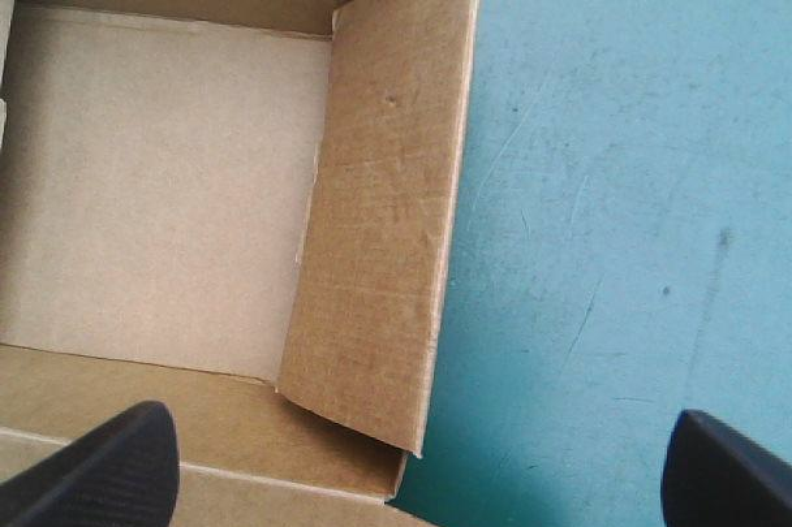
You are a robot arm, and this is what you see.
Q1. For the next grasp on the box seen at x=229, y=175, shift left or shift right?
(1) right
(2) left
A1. 2

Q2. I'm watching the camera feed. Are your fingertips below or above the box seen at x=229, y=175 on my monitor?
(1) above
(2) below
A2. 2

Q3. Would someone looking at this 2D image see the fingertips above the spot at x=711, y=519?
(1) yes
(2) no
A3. 1

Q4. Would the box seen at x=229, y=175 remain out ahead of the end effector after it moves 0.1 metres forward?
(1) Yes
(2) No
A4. 1

